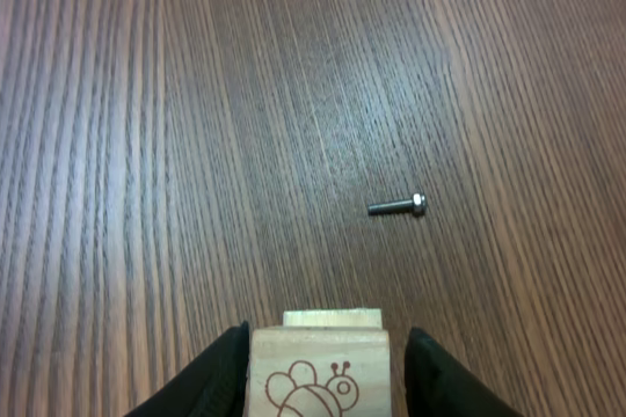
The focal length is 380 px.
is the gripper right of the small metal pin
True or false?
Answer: false
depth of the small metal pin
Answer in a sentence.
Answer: It's 14.5cm away.
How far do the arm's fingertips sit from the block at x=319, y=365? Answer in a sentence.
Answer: The fingertips are 1.5cm from the block at x=319, y=365.
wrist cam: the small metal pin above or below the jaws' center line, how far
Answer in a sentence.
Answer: Jog 1.1cm up.
